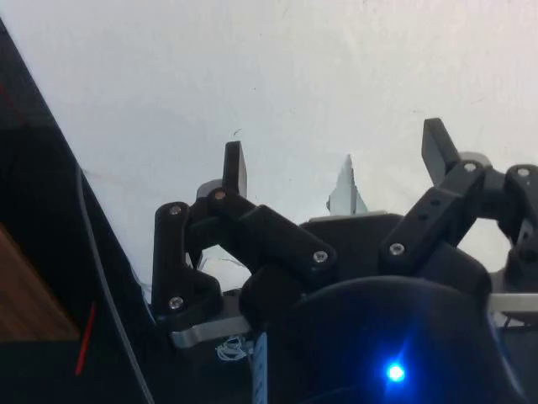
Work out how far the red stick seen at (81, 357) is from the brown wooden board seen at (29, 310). 6.1 inches.
